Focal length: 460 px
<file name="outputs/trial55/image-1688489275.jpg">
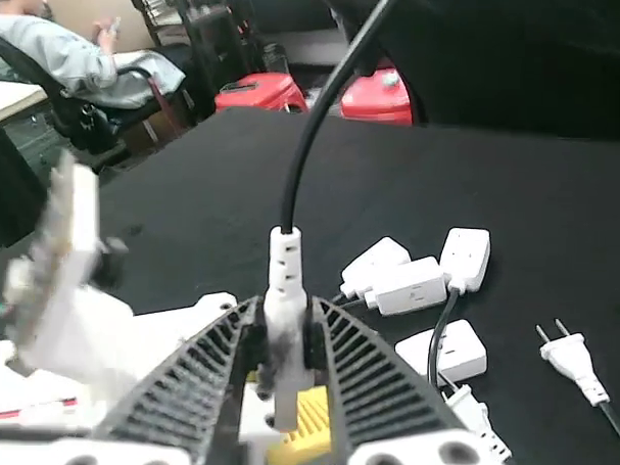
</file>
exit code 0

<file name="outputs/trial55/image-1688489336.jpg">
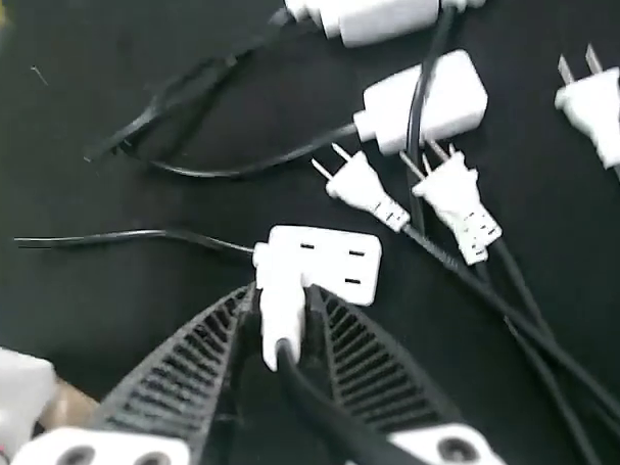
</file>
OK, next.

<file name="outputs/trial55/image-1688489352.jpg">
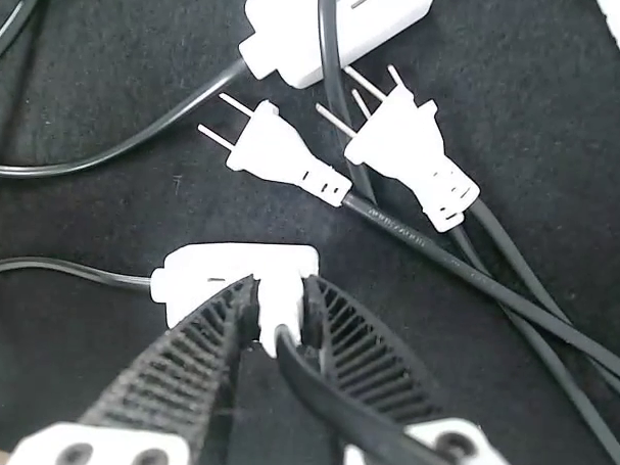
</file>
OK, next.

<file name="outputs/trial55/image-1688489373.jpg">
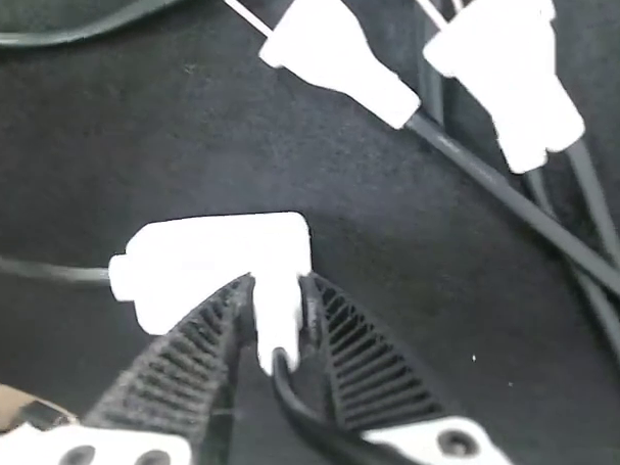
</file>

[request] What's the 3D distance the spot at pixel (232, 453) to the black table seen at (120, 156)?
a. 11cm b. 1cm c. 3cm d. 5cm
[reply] a
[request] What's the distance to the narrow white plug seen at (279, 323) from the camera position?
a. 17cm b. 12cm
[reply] b
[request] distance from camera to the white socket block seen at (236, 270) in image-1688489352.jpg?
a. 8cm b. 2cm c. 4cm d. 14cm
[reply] d
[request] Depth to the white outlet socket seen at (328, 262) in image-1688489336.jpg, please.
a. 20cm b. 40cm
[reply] a
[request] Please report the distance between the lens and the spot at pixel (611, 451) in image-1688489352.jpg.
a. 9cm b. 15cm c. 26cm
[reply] b
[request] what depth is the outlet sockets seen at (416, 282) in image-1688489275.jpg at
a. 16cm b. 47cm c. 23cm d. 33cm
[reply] d
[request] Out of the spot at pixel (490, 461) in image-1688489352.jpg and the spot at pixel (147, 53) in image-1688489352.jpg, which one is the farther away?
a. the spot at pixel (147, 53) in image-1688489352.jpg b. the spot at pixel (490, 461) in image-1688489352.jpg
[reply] a
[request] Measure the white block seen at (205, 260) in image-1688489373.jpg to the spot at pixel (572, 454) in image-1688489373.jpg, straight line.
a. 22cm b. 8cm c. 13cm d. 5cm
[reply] c
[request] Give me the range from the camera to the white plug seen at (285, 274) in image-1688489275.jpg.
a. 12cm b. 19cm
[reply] a
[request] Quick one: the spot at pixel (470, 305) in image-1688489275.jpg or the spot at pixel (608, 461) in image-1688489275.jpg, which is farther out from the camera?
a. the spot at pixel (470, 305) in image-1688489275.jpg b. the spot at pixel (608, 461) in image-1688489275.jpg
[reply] a
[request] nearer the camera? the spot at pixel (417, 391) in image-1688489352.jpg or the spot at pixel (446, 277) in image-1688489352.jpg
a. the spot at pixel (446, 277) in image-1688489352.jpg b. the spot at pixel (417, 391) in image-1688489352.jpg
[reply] b
